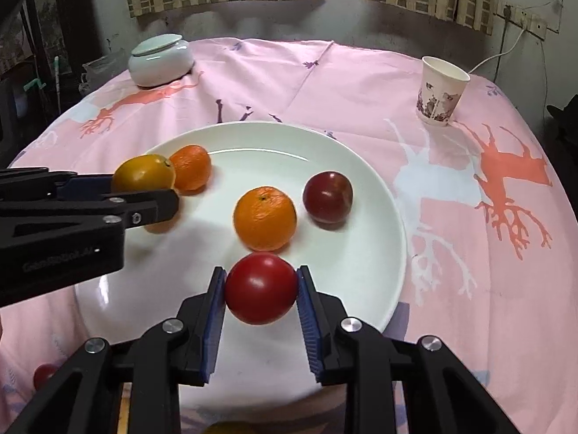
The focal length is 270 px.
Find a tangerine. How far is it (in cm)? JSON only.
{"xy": [265, 213], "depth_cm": 18.2}
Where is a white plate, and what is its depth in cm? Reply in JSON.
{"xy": [358, 263], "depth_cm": 18.5}
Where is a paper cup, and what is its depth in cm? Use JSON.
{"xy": [443, 82], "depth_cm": 25.6}
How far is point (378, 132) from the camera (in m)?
0.30
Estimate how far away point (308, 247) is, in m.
0.20
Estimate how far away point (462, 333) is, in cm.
14.0
